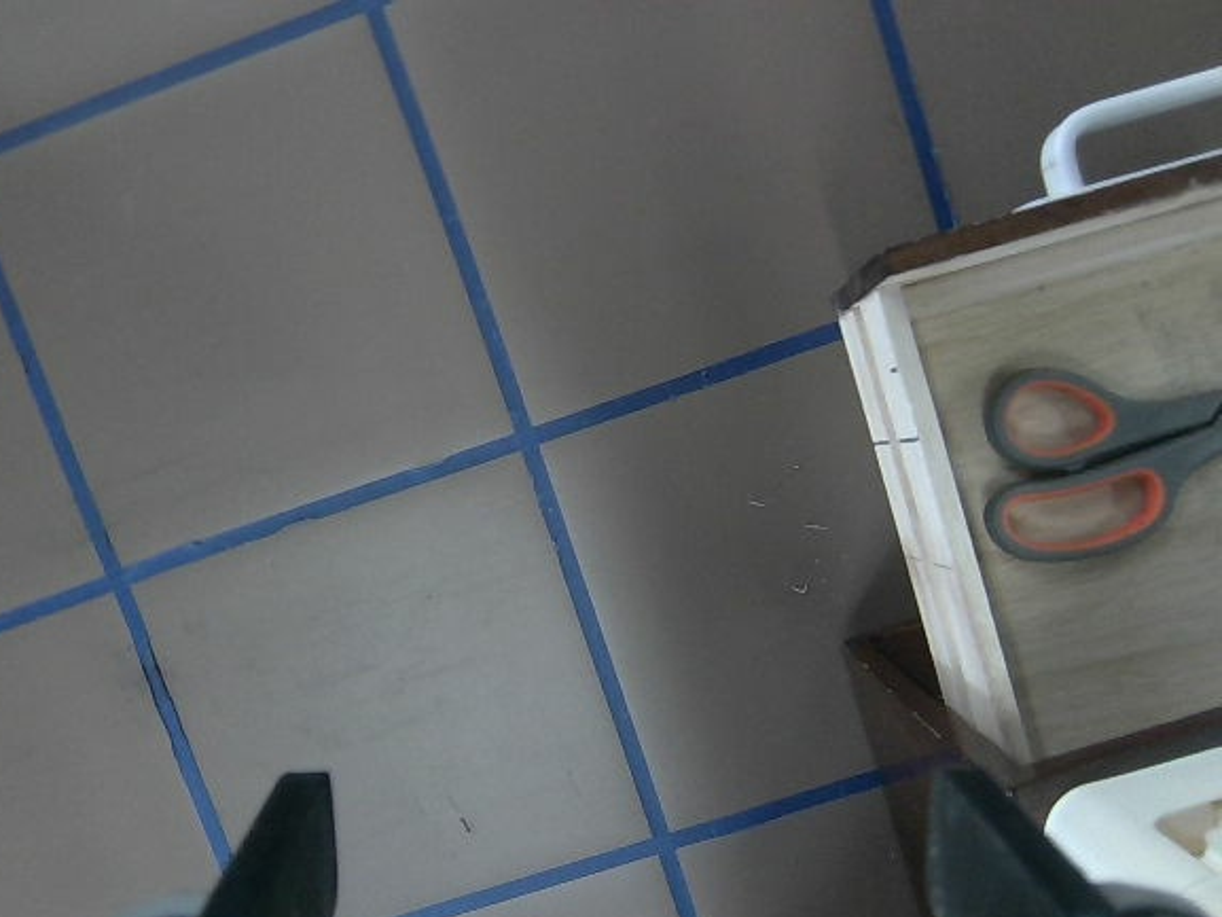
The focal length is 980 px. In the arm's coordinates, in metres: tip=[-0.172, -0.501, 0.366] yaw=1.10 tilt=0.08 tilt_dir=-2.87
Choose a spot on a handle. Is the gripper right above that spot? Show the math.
Handle: pixel (1102, 509)
Going straight down, the gripper lands at: (608, 582)
Error right in the image ~ 0.197 m
Error up in the image ~ 0.045 m
Image right, in the arm's axes = (cos(yaw), sin(yaw)) = (cos(1.10), sin(1.10)) = (0.454, 0.891)
Image up, in the arm's axes = (-sin(yaw), cos(yaw)) = (-0.891, 0.454)
Move = error right * image right + error up * image up = 0.197 * (0.454, 0.891) + 0.045 * (-0.891, 0.454) = (0.049, 0.196) m
New position = tip + move = (-0.172, -0.501) + (0.049, 0.196) = (-0.123, -0.305) m
Distance to move = sqrt(0.049**2 + 0.196**2) = 0.202 m
Lined up (within 0.02 m)? 0.202 >= 0.02, so no
